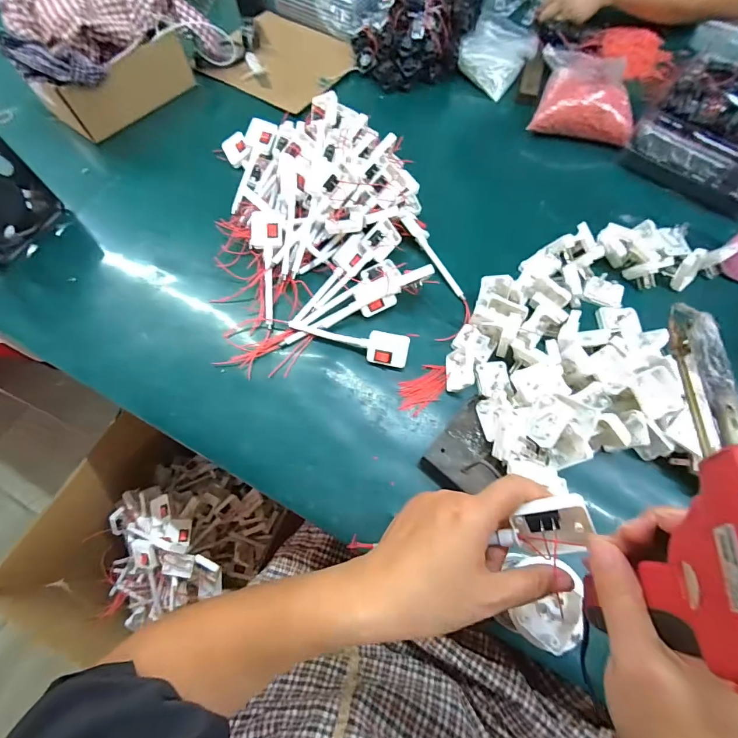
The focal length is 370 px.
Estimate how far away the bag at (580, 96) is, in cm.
62.0
